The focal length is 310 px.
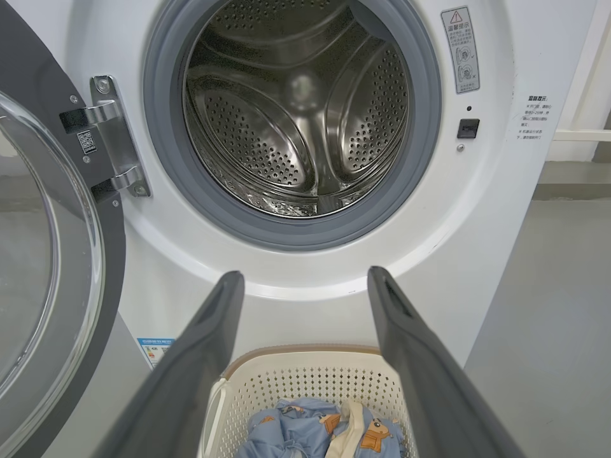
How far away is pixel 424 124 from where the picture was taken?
33.8 centimetres

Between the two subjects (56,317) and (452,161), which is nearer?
(56,317)

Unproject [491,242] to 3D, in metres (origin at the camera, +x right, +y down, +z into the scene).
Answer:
(0.240, 0.018, 0.401)

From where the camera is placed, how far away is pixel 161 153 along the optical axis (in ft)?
1.177

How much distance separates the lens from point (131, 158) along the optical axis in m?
0.357

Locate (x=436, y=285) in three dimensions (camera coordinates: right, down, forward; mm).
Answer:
(185, 81, 444)

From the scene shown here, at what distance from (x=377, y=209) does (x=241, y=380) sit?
1.060 ft

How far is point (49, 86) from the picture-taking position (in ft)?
0.842

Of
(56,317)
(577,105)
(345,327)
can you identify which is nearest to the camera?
(56,317)

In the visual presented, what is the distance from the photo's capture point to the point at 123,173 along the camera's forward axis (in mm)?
349

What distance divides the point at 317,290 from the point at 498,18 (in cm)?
37.9

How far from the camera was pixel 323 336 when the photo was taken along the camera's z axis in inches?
19.87

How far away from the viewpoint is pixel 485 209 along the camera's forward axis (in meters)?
0.375

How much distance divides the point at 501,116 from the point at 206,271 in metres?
0.411

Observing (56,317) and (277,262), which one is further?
(277,262)

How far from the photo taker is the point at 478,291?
449mm

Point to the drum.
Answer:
(296, 108)

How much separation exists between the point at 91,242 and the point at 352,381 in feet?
1.373
